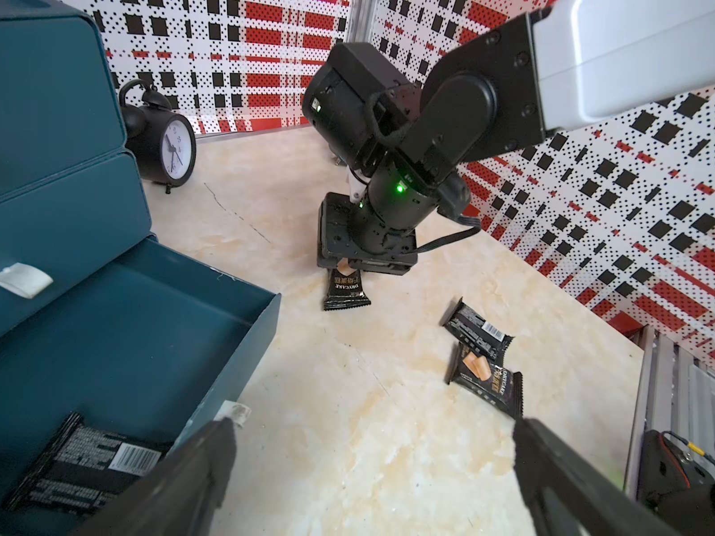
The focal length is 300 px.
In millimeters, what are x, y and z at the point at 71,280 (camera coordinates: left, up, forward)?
(199, -8, 219)

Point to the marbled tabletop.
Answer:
[356,440]

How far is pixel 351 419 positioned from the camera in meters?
0.284

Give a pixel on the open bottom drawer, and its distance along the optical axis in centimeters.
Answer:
(123, 315), 29.3 centimeters

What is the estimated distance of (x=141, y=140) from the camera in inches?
14.65

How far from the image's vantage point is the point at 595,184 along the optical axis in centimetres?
46.1

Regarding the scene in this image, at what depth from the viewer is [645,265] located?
455 mm

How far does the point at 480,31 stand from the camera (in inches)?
19.41

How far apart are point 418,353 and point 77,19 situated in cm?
35.8

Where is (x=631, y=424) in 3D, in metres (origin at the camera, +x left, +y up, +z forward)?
(-0.329, -0.176, 0.348)

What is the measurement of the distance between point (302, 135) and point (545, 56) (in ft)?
1.796

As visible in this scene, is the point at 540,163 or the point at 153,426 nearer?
the point at 153,426

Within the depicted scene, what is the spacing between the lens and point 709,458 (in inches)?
12.32

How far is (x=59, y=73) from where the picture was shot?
168mm

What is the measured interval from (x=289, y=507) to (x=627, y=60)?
0.325 metres

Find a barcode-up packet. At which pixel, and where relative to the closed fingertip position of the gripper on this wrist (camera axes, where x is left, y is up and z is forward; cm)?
(86, 469), offset (18.4, -7.5, 11.3)

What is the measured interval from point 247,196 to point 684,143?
0.605 meters

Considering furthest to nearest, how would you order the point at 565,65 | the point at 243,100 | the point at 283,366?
the point at 243,100, the point at 283,366, the point at 565,65

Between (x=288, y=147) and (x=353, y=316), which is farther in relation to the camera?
(x=288, y=147)

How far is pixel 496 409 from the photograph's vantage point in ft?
1.059
